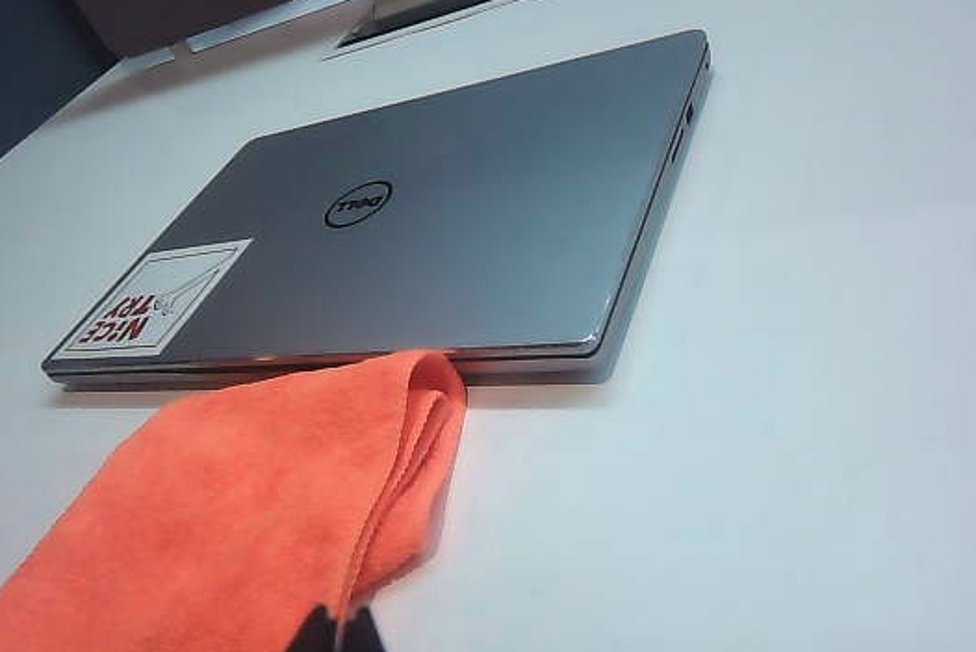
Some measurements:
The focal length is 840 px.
- The laptop seen at [449, 227]: nearer than 400 mm to the end effector's fingertips?
- Yes
- Which side of the fingers is the rag seen at [227, 541] on, and how far over, in mm?
- 61 mm to the left.
- How far does the TCP still need to travel forward to reach the level of the rag seen at [227, 541], in mm?
- Approximately 145 mm.
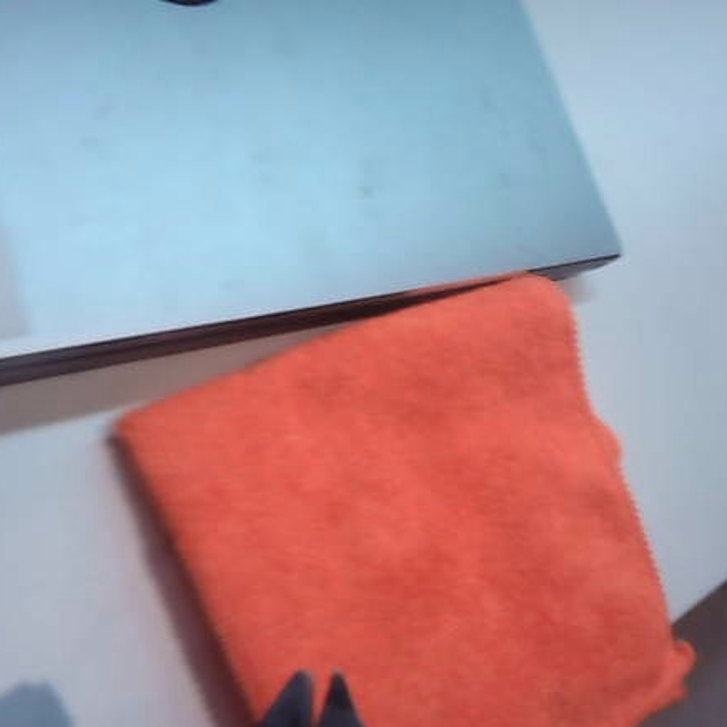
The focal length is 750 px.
- The rag seen at [411, 533]: nearer than 59 mm to the end effector's fingertips?
- No
